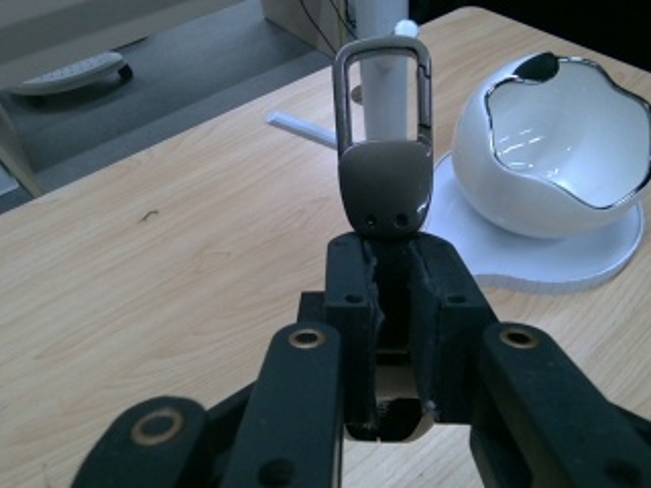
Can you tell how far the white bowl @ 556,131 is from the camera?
The estimated depth of the white bowl @ 556,131 from the camera is 35.0 cm.
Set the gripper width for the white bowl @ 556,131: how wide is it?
For the white bowl @ 556,131, the width is 12.5 cm.
